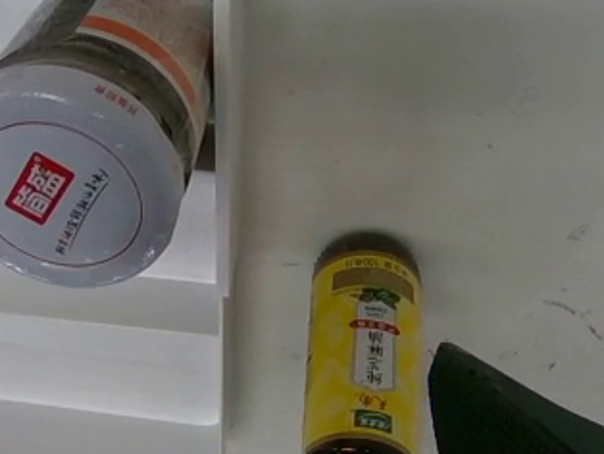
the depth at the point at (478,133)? It's about 278 millimetres away.
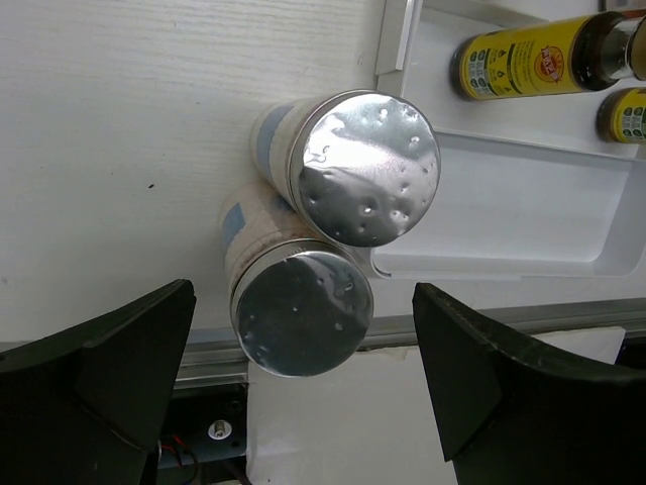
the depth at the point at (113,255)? It's about 273 millimetres away.
